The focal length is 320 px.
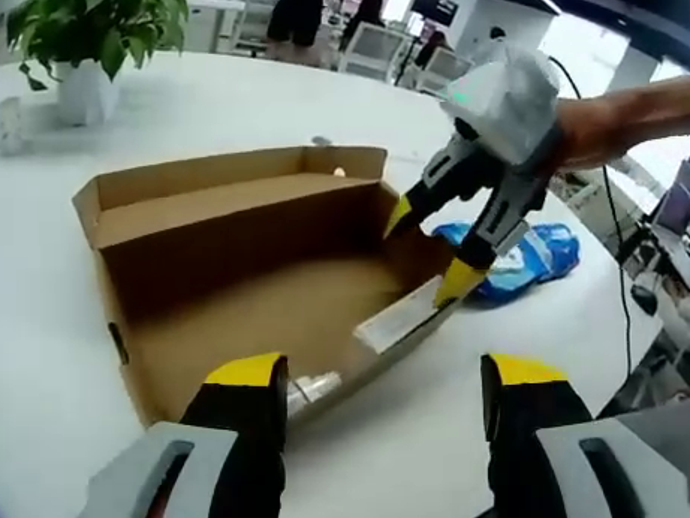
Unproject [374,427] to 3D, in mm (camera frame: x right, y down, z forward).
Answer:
(21, 143, 240)

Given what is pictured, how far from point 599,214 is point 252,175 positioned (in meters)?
2.690

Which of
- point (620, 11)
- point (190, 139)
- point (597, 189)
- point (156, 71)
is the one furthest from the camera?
point (620, 11)

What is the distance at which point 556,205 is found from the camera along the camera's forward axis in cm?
70.9

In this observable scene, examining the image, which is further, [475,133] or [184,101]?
[184,101]

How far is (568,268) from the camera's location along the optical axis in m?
0.448

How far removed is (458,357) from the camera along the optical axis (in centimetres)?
31.1

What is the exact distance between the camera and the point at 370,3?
2050 millimetres

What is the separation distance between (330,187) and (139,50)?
436 millimetres

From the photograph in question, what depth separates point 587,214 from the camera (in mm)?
2034

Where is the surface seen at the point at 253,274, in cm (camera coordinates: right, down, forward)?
(-9.1, 1.7, 30.8)

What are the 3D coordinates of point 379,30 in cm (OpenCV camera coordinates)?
(22.0, -178.8, 201.5)

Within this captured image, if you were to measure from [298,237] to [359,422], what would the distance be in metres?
0.184

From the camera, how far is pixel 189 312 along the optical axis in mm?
262

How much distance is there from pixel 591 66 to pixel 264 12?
194.38 inches

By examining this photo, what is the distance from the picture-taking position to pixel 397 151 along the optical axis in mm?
625

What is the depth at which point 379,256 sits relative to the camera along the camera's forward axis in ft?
1.205

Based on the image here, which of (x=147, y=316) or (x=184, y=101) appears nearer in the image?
(x=147, y=316)

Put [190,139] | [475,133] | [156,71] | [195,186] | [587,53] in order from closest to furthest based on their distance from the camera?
1. [475,133]
2. [195,186]
3. [190,139]
4. [156,71]
5. [587,53]

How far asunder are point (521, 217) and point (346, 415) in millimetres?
210

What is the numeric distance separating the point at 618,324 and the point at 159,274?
2.257 feet

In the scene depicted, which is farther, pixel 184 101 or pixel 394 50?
pixel 394 50

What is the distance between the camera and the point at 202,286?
273 mm
